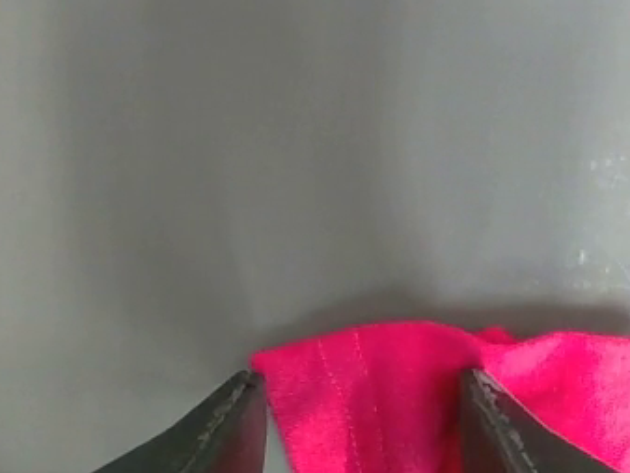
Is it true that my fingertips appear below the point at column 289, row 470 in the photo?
no

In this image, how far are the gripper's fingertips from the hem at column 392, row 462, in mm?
16

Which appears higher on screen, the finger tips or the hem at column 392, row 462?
the finger tips

